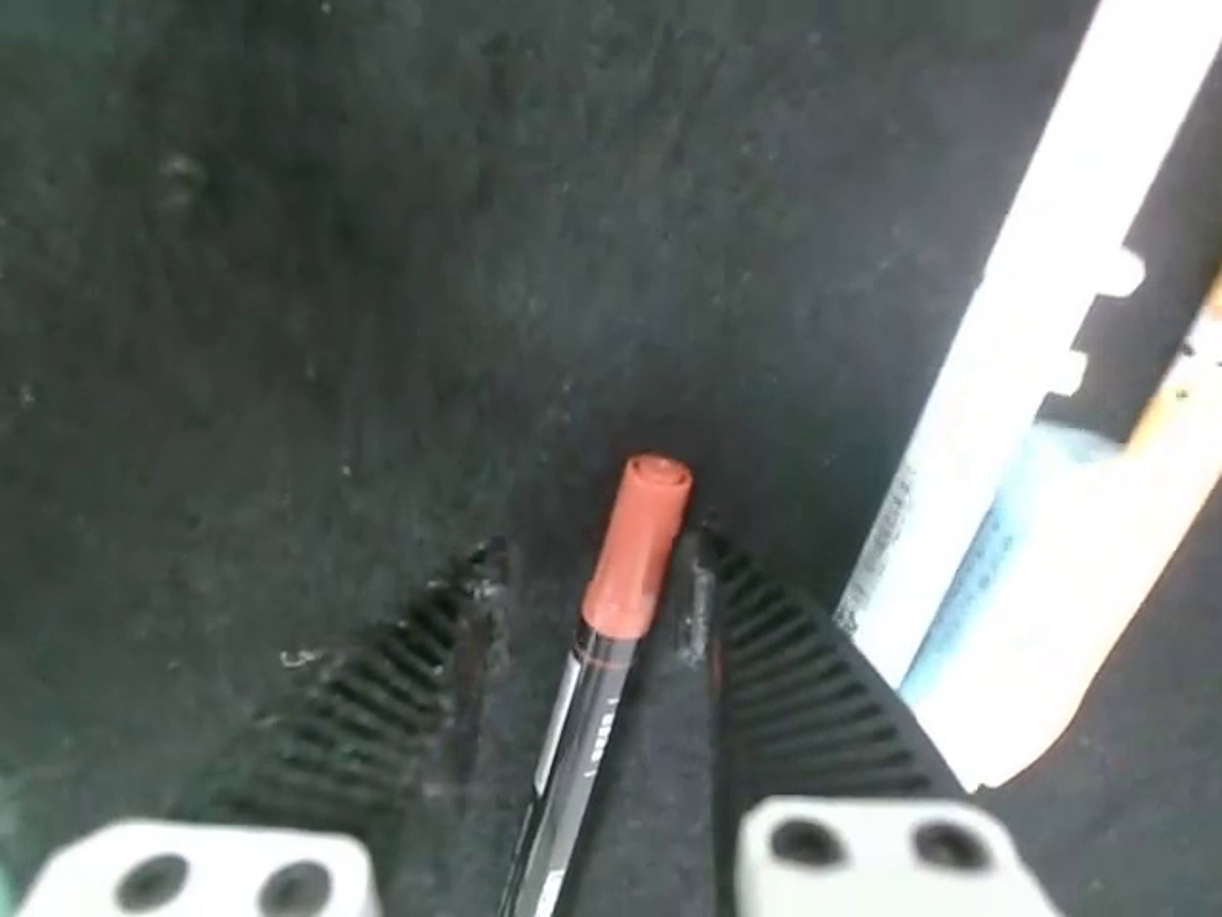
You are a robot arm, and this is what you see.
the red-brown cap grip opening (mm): 10
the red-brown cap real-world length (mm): 29
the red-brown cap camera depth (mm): 123
